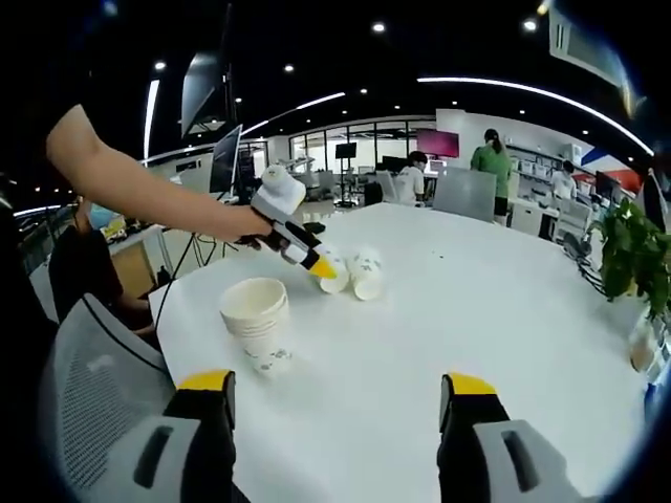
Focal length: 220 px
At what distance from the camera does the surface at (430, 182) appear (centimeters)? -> 274.4 cm
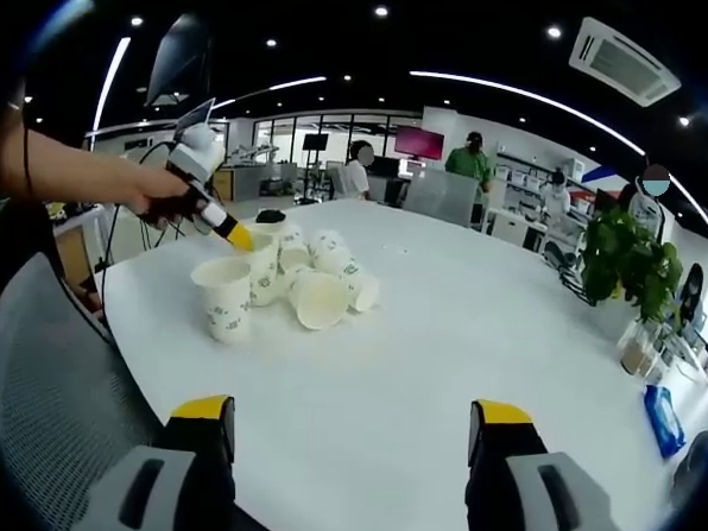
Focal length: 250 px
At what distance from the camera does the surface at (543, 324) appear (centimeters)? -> 37.9 cm
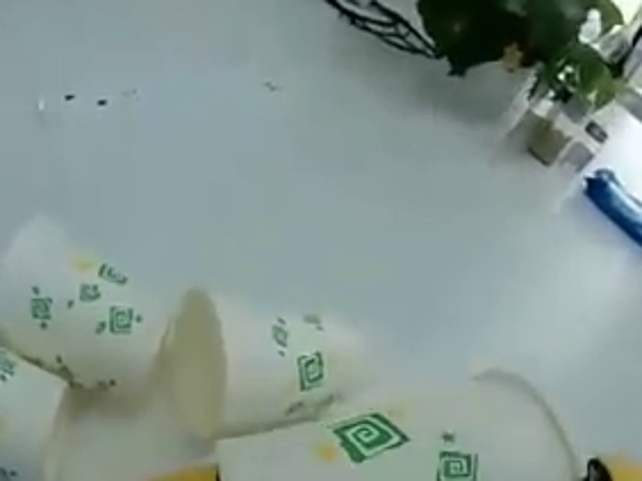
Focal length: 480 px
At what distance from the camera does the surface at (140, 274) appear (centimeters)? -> 29.2 cm
